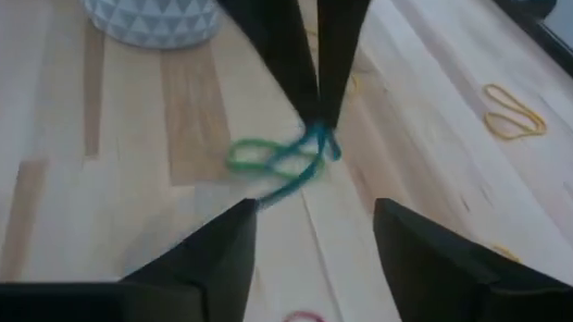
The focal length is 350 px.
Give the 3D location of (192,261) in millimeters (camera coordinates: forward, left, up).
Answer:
(66, 17, -19)

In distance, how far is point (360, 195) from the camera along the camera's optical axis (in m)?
0.27

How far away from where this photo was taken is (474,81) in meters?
0.41

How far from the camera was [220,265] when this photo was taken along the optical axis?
66 millimetres

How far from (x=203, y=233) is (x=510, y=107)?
0.43m

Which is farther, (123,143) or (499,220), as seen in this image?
(499,220)

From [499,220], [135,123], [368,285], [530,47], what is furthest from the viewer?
[530,47]

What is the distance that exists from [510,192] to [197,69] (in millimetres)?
297

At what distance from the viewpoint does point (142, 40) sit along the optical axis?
0.29 metres

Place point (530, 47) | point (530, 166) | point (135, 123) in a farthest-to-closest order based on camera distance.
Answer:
1. point (530, 47)
2. point (530, 166)
3. point (135, 123)

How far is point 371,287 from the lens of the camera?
22.7 centimetres

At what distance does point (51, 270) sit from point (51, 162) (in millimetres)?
70

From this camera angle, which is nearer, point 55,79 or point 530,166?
point 55,79

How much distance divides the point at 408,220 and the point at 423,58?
0.38 metres

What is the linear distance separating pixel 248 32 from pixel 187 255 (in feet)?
0.20

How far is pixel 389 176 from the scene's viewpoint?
0.29 metres

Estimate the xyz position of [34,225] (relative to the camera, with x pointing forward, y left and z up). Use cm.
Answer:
(19.5, 14.1, -3.6)

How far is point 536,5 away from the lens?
1.810 feet

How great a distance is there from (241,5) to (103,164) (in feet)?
0.59

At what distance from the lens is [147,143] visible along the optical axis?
0.807 ft

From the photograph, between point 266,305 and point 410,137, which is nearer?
point 266,305

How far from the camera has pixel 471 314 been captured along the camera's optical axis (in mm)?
62

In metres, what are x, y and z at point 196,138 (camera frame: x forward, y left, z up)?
(0.259, 0.066, 0.017)
